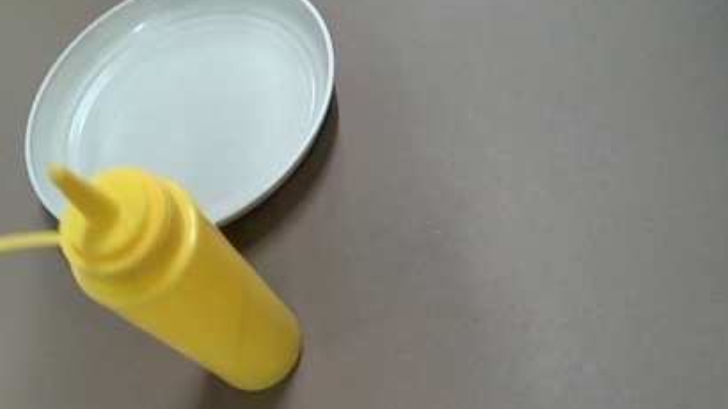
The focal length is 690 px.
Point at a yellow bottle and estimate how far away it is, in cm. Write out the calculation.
Pixel: (148, 256)
Opposite edges: (107, 306), (153, 177)
Span in the image = √((153 - 107)² + (306 - 177)²) = 137 px
Real span ≈ 4.4 cm
Depth = focal length × real span / span in the image = 690 × 4.4 / 137 = 22.2 cm
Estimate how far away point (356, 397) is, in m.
0.325
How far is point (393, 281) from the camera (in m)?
0.347
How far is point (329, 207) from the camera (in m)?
0.376
